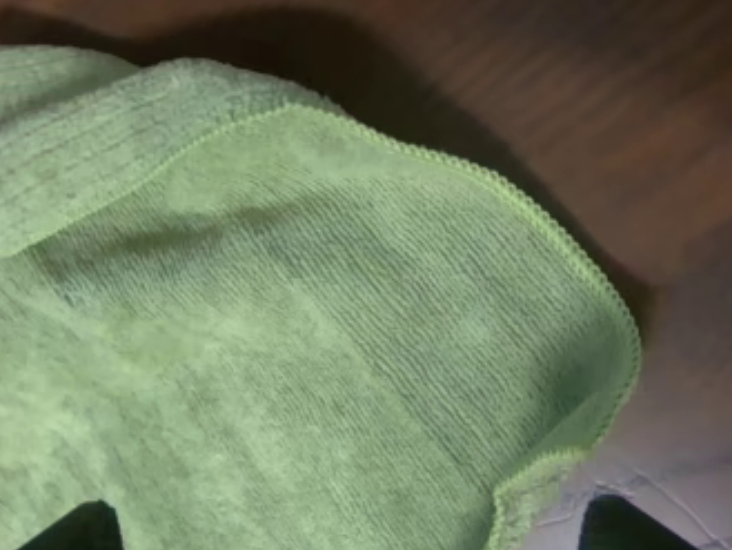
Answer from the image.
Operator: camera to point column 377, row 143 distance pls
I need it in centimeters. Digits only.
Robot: 19.3
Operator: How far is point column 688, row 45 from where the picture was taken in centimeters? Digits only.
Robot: 17.6
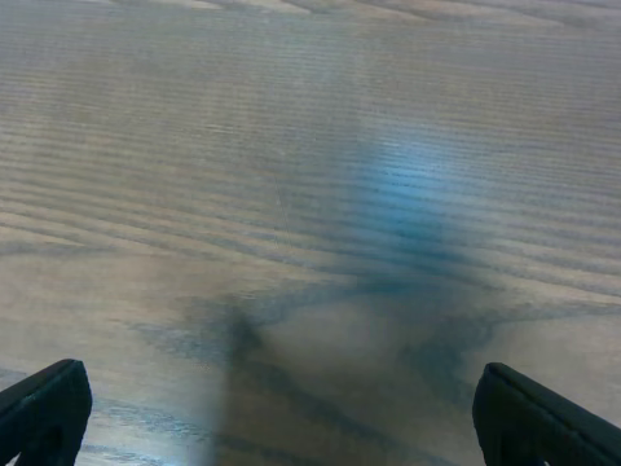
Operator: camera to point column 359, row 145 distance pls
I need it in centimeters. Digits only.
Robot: 23.3
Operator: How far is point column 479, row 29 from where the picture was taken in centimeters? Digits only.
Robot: 27.3
